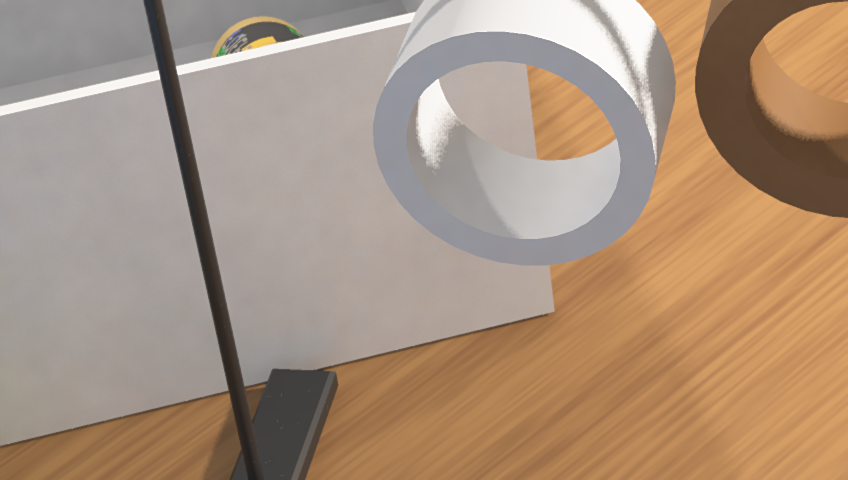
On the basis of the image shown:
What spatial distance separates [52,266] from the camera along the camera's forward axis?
109.1 centimetres

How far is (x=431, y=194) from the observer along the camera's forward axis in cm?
90.4

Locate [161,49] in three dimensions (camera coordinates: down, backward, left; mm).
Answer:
(-71, -944, 98)

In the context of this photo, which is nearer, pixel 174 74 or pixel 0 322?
pixel 174 74

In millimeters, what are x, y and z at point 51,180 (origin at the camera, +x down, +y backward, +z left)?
(-25, -1066, 156)

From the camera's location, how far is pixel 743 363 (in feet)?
3.69

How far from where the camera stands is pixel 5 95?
1.37 meters

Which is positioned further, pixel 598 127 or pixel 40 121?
pixel 598 127

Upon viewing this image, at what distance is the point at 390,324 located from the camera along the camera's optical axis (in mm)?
1151

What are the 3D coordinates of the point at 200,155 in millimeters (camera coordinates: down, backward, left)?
(-36, -1076, 95)

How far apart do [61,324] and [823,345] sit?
0.34 meters

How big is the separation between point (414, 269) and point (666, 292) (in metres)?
0.12

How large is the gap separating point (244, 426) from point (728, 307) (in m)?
0.24

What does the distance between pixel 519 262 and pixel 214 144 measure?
0.684ft

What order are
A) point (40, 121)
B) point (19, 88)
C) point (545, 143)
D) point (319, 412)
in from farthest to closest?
point (19, 88) > point (545, 143) > point (319, 412) > point (40, 121)

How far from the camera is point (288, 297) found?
3.705 ft

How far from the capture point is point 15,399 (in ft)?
3.70

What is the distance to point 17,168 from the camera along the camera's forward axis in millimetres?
1059

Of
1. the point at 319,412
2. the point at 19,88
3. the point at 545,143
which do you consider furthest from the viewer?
the point at 19,88

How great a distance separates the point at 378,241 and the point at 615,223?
0.25 meters

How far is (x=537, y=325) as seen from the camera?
1165mm

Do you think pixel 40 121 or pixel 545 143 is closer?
pixel 40 121

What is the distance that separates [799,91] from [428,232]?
8.97 inches
